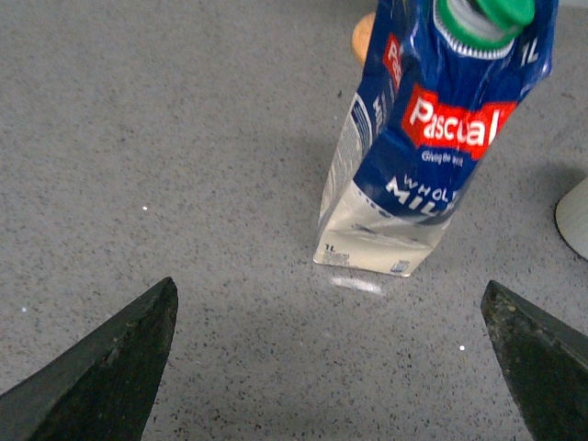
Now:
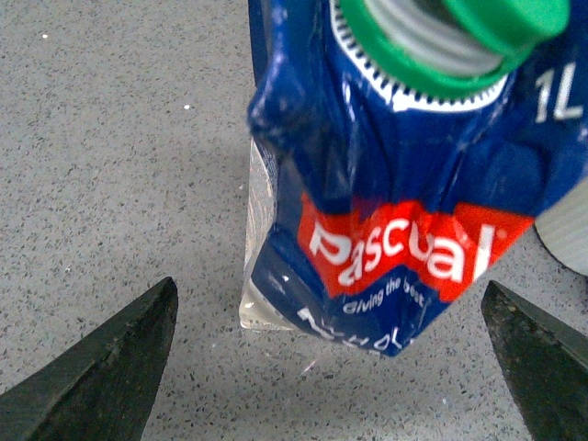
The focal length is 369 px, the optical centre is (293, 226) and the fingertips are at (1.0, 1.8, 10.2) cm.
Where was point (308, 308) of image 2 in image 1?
[395, 176]
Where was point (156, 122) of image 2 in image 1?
[259, 114]
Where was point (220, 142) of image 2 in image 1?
[305, 133]
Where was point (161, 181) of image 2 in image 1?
[260, 155]
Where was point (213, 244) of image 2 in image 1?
[296, 203]
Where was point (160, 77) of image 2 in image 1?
[263, 83]
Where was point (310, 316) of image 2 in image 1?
[395, 184]
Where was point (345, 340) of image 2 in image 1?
[416, 192]
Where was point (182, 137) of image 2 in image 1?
[277, 126]
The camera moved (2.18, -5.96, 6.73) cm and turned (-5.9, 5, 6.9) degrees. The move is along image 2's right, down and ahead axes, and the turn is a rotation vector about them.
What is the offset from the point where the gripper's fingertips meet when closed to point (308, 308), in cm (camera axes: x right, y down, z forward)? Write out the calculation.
Same point in image 1: (395, 176)
Lens distortion: small
With the camera's turn undone = (395, 176) rotated by (5.9, -5, -6.9) degrees = (354, 128)
Parallax in y = 128 − 308 = -180 px
Pixels from centre = 128 − 226 = -98 px
Depth = (focal length × move down − pixels from centre × move ahead) ÷ parallax = (369 × (-5.96) − (-98) × 6.73) ÷ (-180) = (-2199.24 − (-659.54)) ÷ (-180) = -1539.7 ÷ (-180) = 8.6 cm
Right of the camera = (x − centre x) × depth ÷ focal length = (308 − 293) × 8.6 ÷ 369 = 0.3 cm
Down from the camera = (y − centre y) × depth ÷ focal length = (308 − 226) × 8.6 ÷ 369 = 1.9 cm
Offset = (right, down, depth) − fingertips = (0.3, 1.9, 8.6) − (1.0, 1.8, 10.2) = (-0.7, 0.1, -1.6) cm
Between the fingers? yes
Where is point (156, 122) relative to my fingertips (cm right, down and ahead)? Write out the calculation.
Same point in image 1: (259, 114)
Lens distortion: small
With the camera's turn undone = (259, 114) rotated by (5.9, -5, -6.9) degrees = (208, 76)
Parallax in x = 208 − 156 = 52 px
Pixels from centre = 208 − 293 = -85 px
Depth = (focal length × move right − pixels from centre × move ahead) ÷ parallax = (369 × 2.18 − (-85) × 6.73) ÷ 52 = (804.42 − (-572.05)) ÷ 52 = 1376.47 ÷ 52 = 26.5 cm
Right of the camera = (x − centre x) × depth ÷ focal length = (156 − 293) × 26.5 ÷ 369 = -9.8 cm
Down from the camera = (y − centre y) × depth ÷ focal length = (122 − 226) × 26.5 ÷ 369 = -7.5 cm
Offset = (right, down, depth) − fingertips = (-9.8, -7.5, 26.5) − (1.0, 1.8, 10.2) = (-10.8, -9.3, 16.3) cm
Between the fingers? no
